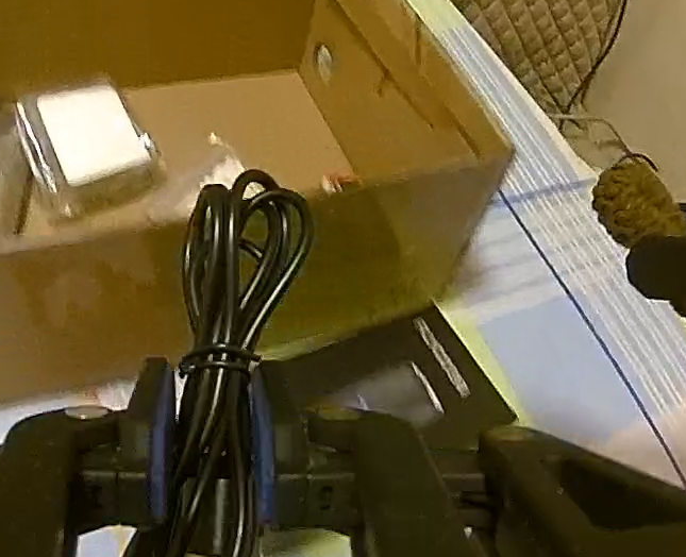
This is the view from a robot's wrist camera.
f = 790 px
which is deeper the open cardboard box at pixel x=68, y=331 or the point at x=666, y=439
The point at x=666, y=439 sits farther back.
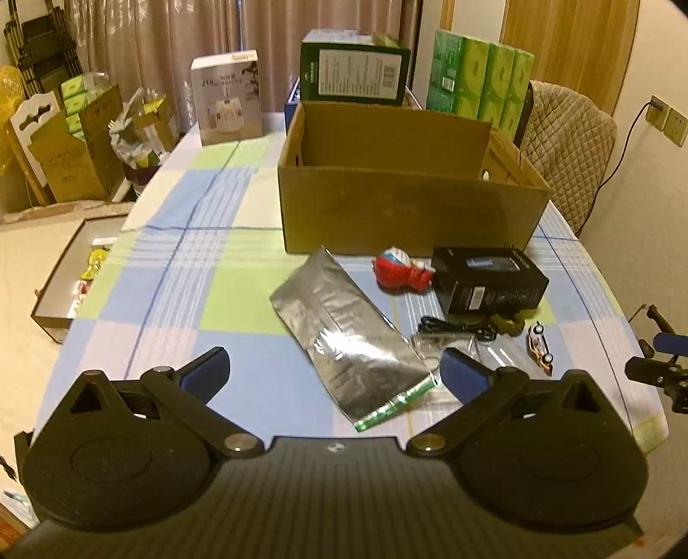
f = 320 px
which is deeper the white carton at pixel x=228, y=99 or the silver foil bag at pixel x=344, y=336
The white carton sits farther back.
